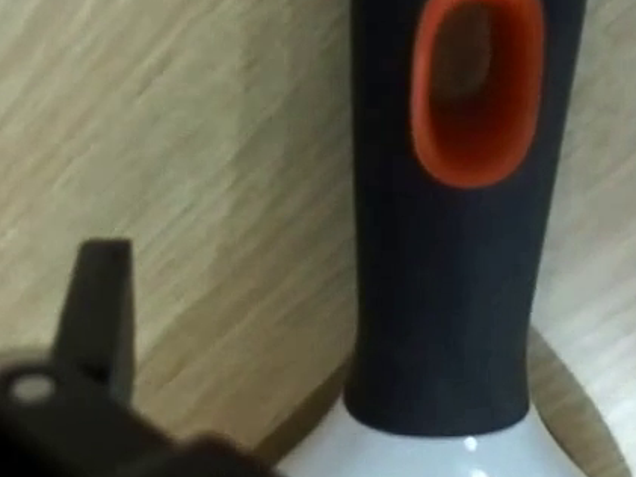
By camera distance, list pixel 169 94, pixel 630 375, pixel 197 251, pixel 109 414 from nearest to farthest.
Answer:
1. pixel 109 414
2. pixel 169 94
3. pixel 197 251
4. pixel 630 375

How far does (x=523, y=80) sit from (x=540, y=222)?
0.096ft

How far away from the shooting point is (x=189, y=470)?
0.314 ft

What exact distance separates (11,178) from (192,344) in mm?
56

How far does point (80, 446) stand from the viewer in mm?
106

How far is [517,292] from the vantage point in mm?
203

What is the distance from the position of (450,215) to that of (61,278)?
0.278 feet

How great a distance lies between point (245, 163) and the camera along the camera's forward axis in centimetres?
21.3

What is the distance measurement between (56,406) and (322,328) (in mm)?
131

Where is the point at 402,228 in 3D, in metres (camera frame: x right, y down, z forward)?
(0.014, -0.002, 0.194)

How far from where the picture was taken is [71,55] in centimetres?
19.4

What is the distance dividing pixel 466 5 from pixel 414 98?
0.067ft

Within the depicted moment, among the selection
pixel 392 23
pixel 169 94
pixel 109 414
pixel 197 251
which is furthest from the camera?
pixel 197 251

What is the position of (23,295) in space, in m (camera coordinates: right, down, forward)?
(-0.062, 0.012, 0.229)

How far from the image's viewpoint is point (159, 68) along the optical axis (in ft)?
0.649

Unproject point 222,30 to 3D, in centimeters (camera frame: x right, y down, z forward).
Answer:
(-1.7, -3.7, 19.4)

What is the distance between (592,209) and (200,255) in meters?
0.079

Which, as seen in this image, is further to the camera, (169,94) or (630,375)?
(630,375)

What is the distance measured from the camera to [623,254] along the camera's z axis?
0.767 ft

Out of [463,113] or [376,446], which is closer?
[463,113]

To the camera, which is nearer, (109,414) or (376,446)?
(109,414)

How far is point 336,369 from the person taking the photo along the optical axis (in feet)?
0.814

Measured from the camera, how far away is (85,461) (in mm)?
103
